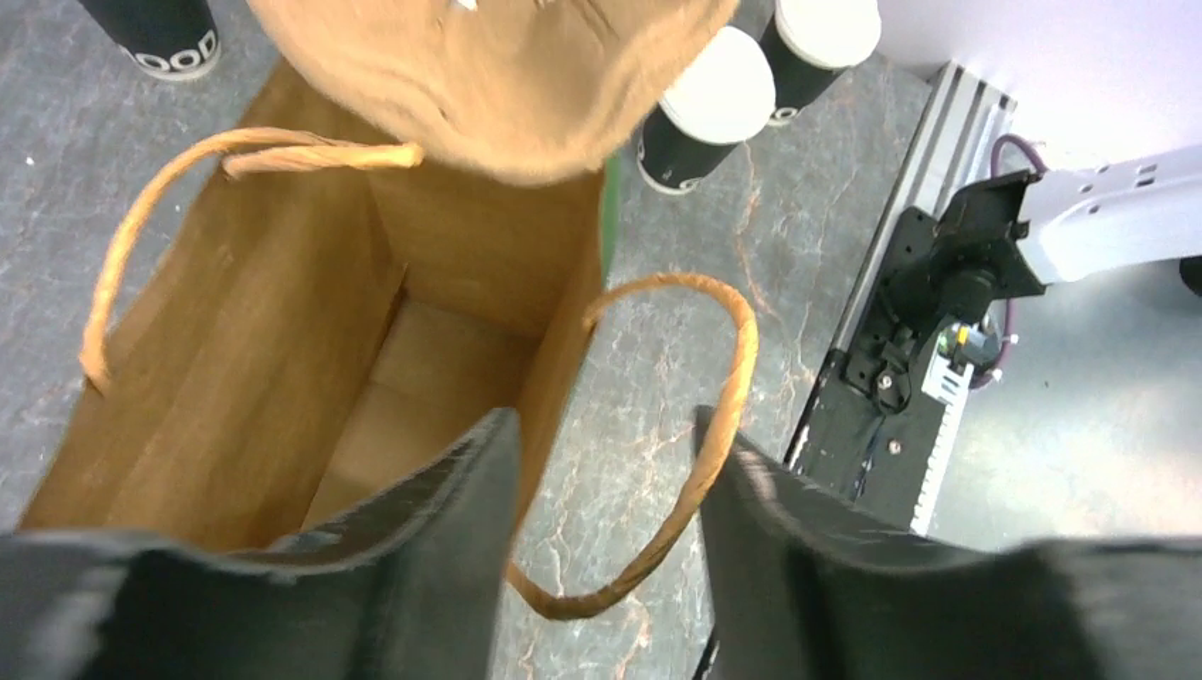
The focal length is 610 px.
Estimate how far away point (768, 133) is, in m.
0.58
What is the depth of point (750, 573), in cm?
8.6
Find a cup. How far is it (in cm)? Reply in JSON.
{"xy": [712, 112], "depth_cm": 42.3}
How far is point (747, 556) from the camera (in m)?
0.09
